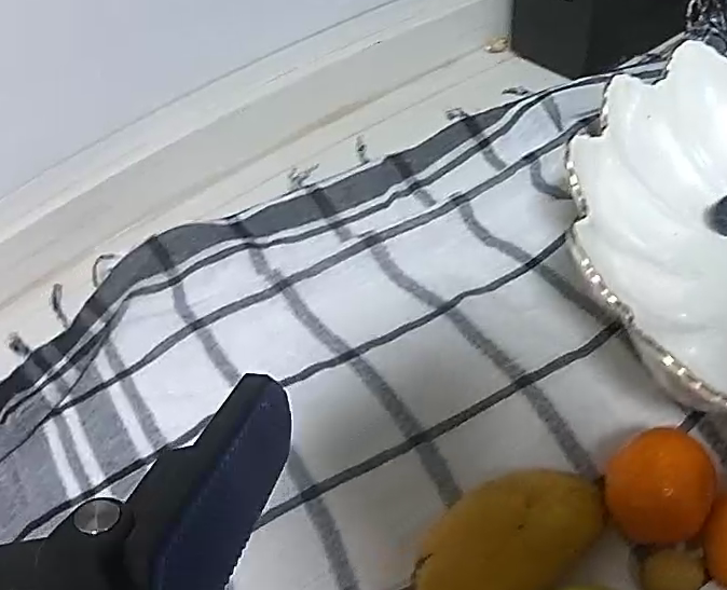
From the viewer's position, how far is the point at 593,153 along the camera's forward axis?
29.7 centimetres

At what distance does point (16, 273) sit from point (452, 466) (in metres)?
0.32

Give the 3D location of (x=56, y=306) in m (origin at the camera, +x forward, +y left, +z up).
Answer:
(0.408, 0.205, -0.014)

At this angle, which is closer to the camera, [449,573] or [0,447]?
[449,573]

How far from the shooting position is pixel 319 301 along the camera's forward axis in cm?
35.9

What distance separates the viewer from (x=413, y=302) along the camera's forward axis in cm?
34.5

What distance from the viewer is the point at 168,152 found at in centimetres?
43.1

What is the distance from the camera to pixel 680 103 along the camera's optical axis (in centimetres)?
33.1

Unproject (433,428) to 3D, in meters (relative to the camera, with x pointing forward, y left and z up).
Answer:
(0.293, -0.029, -0.060)

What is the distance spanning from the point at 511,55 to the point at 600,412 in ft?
1.07

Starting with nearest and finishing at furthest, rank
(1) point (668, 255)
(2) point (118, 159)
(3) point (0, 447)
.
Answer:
(1) point (668, 255) → (3) point (0, 447) → (2) point (118, 159)

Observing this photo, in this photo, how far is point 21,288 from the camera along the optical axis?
0.42 m

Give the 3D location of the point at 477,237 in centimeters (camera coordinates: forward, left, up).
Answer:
(36.3, -6.3, 3.2)

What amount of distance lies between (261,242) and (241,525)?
308 millimetres

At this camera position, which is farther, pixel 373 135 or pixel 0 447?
pixel 373 135

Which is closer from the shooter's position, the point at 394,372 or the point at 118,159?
the point at 394,372

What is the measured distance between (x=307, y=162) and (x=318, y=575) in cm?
27.9

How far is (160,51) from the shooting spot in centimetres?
40.2

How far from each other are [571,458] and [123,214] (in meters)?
0.33

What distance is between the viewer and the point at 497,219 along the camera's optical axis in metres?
0.37

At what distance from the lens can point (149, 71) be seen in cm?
40.7

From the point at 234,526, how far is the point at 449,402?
0.22 meters

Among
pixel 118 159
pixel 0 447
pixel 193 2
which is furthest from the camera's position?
pixel 118 159
